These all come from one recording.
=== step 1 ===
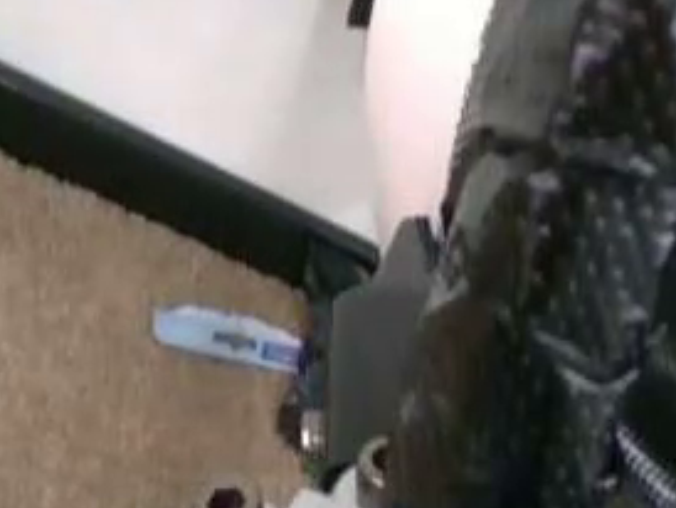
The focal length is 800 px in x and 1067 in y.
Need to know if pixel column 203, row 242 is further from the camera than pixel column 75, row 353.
Yes
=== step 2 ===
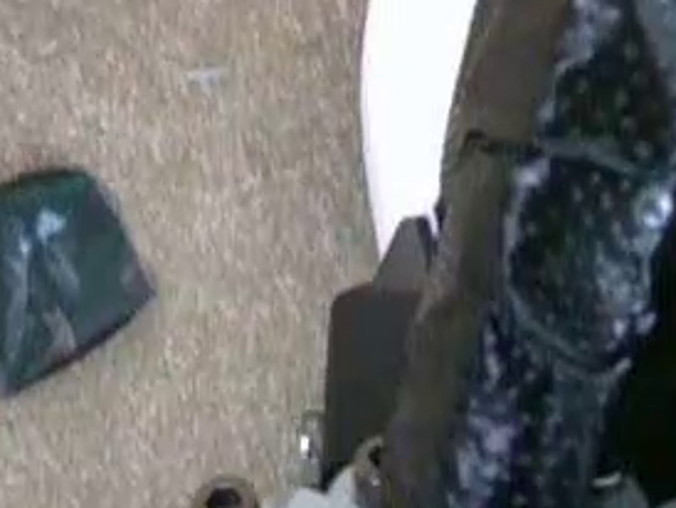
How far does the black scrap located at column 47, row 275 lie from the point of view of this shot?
About 11.7 inches from the camera.
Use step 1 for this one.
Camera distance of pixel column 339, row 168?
The depth is 20.8 inches.
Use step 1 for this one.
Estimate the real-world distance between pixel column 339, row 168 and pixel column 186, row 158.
Close to 3.9 inches.
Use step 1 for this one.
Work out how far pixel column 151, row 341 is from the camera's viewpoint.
20.1 inches from the camera.
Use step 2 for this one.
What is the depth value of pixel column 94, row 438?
I'd say 12.6 inches.
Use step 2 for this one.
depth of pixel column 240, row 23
Looks like 12.4 inches.
